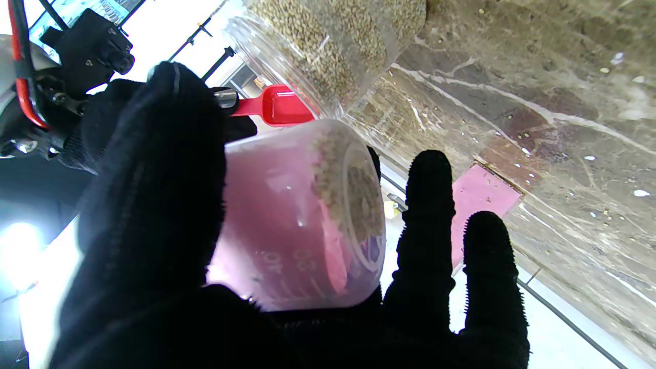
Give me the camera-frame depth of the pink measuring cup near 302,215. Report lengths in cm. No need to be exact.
8

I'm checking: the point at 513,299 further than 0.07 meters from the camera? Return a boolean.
True

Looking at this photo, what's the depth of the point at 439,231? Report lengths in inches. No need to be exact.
5

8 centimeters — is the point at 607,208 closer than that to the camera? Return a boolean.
False

